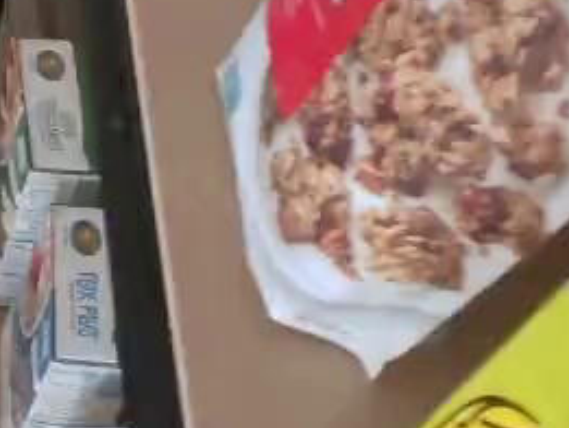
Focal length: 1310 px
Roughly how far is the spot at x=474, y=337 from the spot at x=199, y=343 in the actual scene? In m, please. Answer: I get 0.085 m.
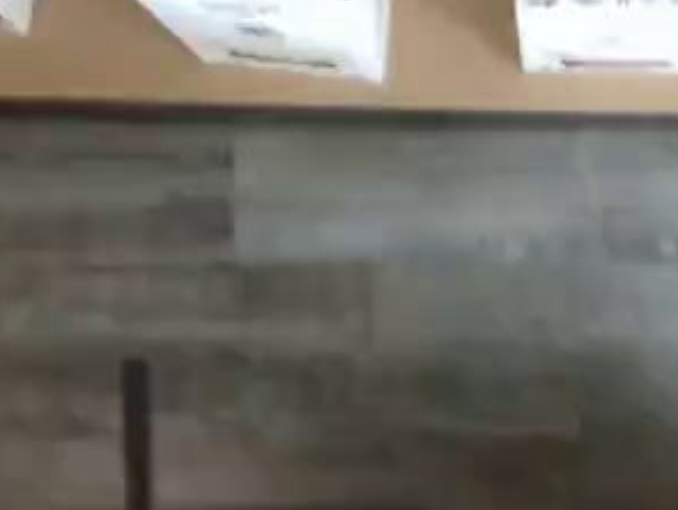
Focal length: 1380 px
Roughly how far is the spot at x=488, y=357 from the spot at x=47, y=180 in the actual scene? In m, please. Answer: I get 0.343 m.
